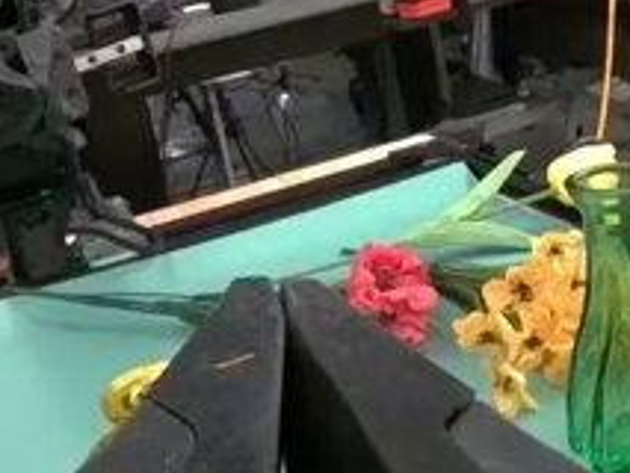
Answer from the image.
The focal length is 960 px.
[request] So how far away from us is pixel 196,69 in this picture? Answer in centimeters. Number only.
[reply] 108
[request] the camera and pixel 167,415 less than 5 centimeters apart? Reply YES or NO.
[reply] NO
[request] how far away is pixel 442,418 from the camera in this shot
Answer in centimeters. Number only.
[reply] 7
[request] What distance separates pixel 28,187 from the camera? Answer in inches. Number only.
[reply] 29
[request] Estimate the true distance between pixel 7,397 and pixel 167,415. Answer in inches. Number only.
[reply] 22
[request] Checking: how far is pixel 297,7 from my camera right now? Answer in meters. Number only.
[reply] 1.16
